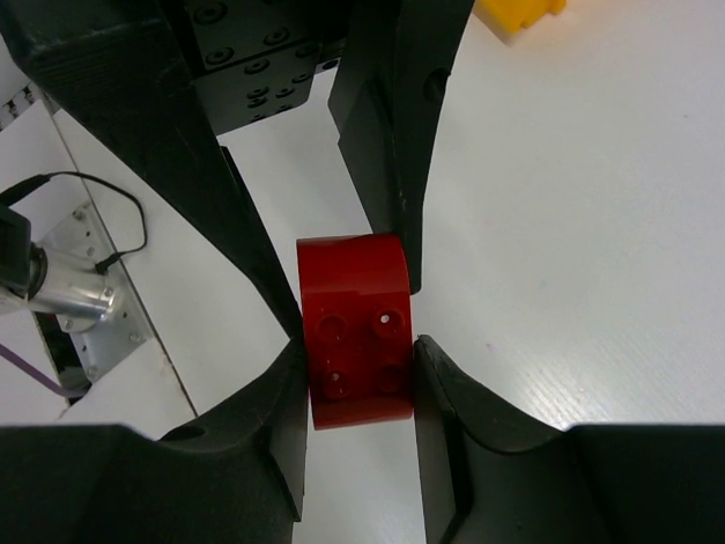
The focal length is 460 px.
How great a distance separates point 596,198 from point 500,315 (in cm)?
12.7

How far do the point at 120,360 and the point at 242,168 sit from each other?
0.241 metres

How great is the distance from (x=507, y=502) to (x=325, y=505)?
0.378 meters

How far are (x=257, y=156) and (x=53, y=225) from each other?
27.6cm

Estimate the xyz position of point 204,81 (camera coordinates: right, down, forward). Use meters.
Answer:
(-0.040, -0.049, 0.116)

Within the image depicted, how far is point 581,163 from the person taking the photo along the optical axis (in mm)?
388

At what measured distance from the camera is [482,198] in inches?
16.01

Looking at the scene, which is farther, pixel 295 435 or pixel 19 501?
pixel 295 435

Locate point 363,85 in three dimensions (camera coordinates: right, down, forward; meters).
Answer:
(0.000, -0.051, 0.125)

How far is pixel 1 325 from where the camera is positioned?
1.779 feet

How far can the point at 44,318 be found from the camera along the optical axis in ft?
1.729

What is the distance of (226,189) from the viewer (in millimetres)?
108

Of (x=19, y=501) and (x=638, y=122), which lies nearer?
(x=19, y=501)

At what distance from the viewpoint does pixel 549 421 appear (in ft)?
1.143

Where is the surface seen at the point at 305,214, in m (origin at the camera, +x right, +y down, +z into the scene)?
(-0.057, -0.057, 0.457)

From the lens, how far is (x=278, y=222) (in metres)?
0.464

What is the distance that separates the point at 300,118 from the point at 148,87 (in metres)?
0.432

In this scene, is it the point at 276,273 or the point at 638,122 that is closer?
the point at 276,273

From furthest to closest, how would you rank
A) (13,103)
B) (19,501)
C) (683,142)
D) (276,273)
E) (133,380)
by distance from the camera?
(13,103) → (133,380) → (683,142) → (276,273) → (19,501)

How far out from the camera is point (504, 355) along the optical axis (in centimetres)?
37.0

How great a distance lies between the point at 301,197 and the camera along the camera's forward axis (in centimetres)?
46.3

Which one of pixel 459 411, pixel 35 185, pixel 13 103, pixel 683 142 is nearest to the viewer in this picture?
pixel 459 411

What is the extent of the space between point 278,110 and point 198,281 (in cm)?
35.3
